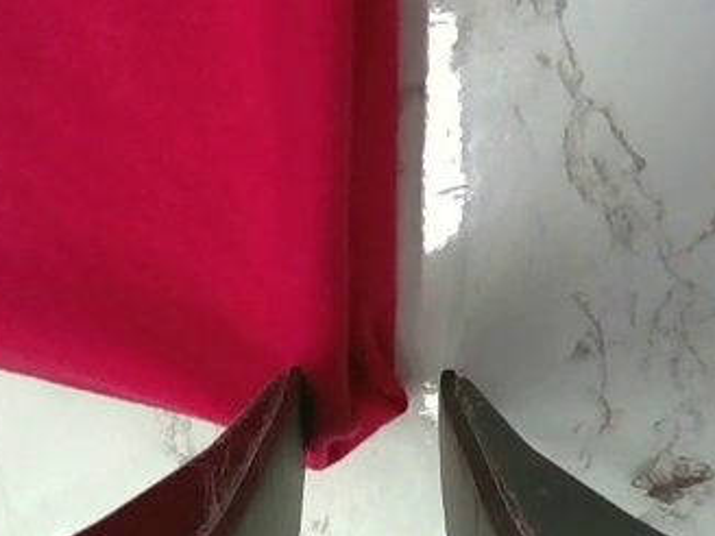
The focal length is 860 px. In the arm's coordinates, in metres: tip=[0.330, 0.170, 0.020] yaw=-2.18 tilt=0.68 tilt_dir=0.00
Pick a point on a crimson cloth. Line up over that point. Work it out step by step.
Crimson cloth: at (44, 79)
Where the gripper would land: (381, 387)
Error right in the picture ~ -0.067 m
Error up in the picture ~ 0.052 m
Picture right, in the arm's axes = (cos(yaw), sin(yaw)) = (cos(-2.18), sin(-2.18)) = (-0.572, -0.820)
Picture up, in the arm's axes = (-sin(yaw), cos(yaw)) = (0.820, -0.572)
Move = error right * picture right + error up * picture up = -0.067 * (-0.572, -0.820) + 0.052 * (0.820, -0.572) = (0.081, 0.025) m
Goal = tip + move = (0.330, 0.170) + (0.081, 0.025) = (0.411, 0.195) m
Distance to move = sqrt(0.081**2 + 0.025**2) = 0.085 m
Lined up before moving (within 0.02 m)? 0.085 >= 0.02, so no
